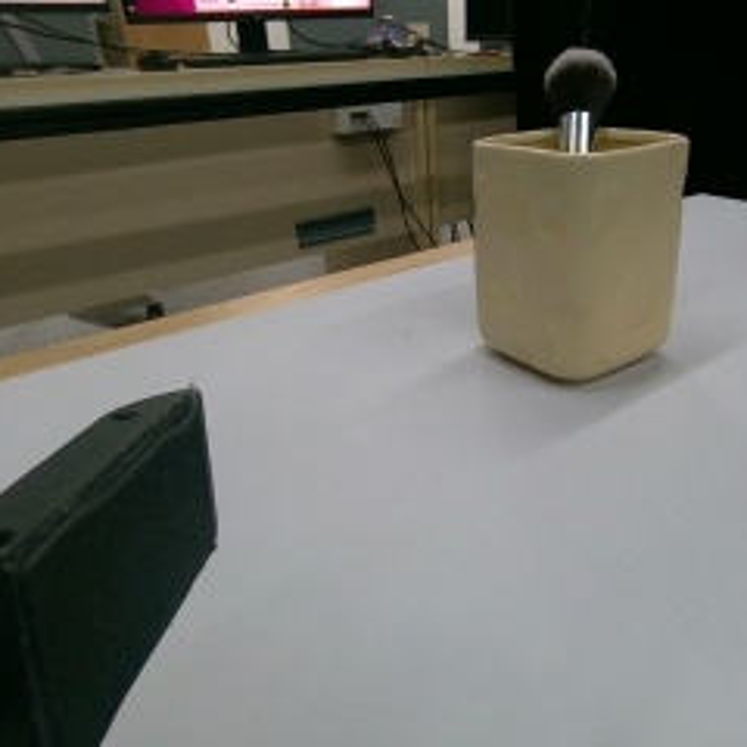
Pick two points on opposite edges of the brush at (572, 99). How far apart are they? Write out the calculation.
Actual span ≈ 2.8 cm
Opposite edges: (552, 99), (608, 99)
Apparent span = 608 − 552 = 56 px
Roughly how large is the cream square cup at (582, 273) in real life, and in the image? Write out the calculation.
Actual span ≈ 10.3 cm
Opposite edges: (582, 154), (582, 381)
Apparent span = 381 − 154 = 227 px
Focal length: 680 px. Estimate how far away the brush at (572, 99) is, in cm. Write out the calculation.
Distance = focal length × actual span ÷ apparent span = 680 × 2.8 ÷ 56 = 34.0 cm
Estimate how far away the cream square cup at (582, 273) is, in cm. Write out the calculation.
Distance = focal length × actual span ÷ apparent span = 680 × 10.3 ÷ 227 = 30.9 cm
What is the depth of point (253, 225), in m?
1.51
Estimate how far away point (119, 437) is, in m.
0.08
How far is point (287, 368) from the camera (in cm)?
35.8
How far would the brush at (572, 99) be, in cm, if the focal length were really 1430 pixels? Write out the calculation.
Distance = focal length × actual span ÷ apparent span = 1430 × 2.8 ÷ 56 = 71.5 cm
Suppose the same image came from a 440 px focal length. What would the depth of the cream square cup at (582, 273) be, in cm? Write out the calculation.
Distance = focal length × actual span ÷ apparent span = 440 × 10.3 ÷ 227 = 20.0 cm
